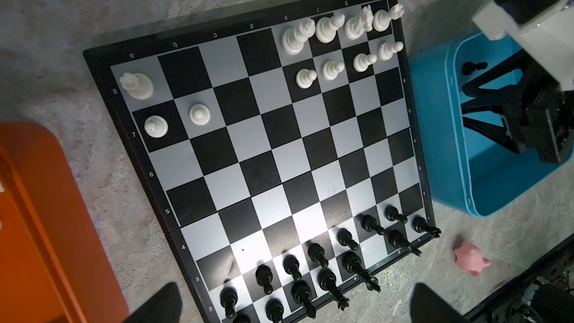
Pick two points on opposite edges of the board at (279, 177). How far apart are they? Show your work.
Actual span ~ 27.9 cm
Edge pixels: (153, 207), (421, 145)
Span in the image = sqrt((421 - 153)**2 + (207 - 145)**2) = 275 px
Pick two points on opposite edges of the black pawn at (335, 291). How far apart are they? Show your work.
Actual span ~ 4.3 cm
Edge pixels: (319, 272), (348, 305)
Span in the image = sqrt((348 - 319)**2 + (305 - 272)**2) = 44 px
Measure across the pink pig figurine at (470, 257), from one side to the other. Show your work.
Actual span ~ 3.4 cm
Edge pixels: (461, 268), (479, 249)
Span in the image = sqrt((479 - 461)**2 + (268 - 249)**2) = 26 px
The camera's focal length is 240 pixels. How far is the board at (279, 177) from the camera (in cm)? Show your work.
Distance = focal length * actual span / span in the image = 240 * 27.9 / 275 = 24.3 cm
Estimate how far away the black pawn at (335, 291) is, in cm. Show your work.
Distance = focal length * actual span / span in the image = 240 * 4.3 / 44 = 23.5 cm
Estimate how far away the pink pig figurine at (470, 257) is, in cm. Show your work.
Distance = focal length * actual span / span in the image = 240 * 3.4 / 26 = 31.4 cm
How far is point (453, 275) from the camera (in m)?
0.351
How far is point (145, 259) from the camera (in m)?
0.215
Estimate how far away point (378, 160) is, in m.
0.263
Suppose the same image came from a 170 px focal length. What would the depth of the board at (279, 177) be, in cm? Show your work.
Distance = focal length * actual span / span in the image = 170 * 27.9 / 275 = 17.2 cm
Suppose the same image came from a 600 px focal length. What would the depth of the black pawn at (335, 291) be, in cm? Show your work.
Distance = focal length * actual span / span in the image = 600 * 4.3 / 44 = 58.6 cm
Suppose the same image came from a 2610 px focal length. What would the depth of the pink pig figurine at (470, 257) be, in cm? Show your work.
Distance = focal length * actual span / span in the image = 2610 * 3.4 / 26 = 341.3 cm
